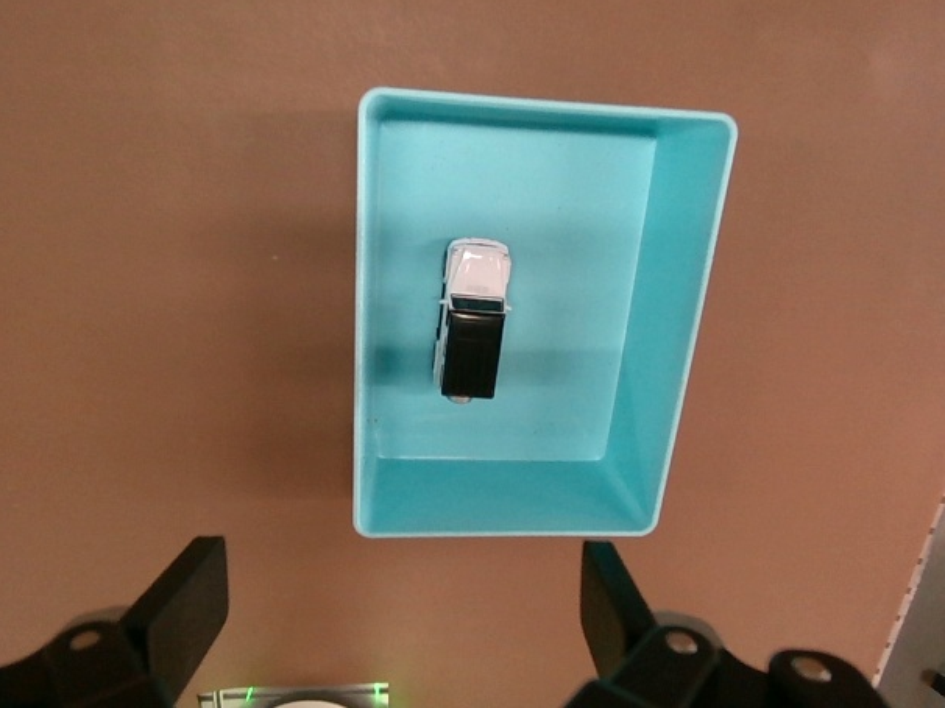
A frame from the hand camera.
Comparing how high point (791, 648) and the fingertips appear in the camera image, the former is lower.
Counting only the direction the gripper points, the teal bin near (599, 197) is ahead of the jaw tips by 13.4 in.
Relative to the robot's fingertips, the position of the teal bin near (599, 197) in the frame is higher.
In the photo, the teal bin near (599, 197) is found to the right of the gripper.
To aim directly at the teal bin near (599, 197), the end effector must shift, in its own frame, up.
